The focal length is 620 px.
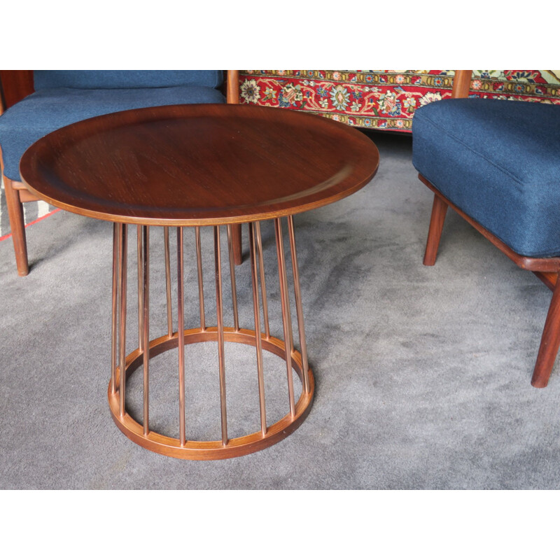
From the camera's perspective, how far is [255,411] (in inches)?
52.6

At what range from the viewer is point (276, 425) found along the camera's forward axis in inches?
49.8

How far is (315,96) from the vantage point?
262 centimetres

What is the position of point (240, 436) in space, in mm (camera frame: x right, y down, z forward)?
(-81, 319, 1268)

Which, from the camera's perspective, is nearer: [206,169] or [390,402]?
[206,169]

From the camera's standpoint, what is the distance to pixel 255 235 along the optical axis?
1.21m

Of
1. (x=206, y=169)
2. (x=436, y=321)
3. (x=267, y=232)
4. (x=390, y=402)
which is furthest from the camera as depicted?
(x=267, y=232)

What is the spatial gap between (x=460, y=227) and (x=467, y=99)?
0.53m

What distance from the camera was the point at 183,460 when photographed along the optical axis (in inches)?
47.8

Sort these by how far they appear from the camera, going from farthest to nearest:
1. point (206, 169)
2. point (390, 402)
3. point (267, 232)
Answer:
point (267, 232) → point (390, 402) → point (206, 169)

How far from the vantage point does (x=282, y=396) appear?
4.51 ft

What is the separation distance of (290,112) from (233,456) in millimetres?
774

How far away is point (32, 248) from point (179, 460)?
43.1 inches

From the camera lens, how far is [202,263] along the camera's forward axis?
6.39 feet

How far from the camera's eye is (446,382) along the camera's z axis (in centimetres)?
142

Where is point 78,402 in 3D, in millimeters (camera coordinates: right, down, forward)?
(-440, 269, 1360)

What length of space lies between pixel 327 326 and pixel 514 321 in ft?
1.62

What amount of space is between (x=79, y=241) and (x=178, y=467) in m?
1.09

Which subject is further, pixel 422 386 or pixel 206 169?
pixel 422 386

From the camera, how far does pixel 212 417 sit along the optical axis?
1319 mm

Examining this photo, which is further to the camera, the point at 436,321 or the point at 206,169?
the point at 436,321

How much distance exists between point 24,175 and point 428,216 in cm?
151

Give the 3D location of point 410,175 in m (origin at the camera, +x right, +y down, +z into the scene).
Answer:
(0.54, -0.44, 2.59)
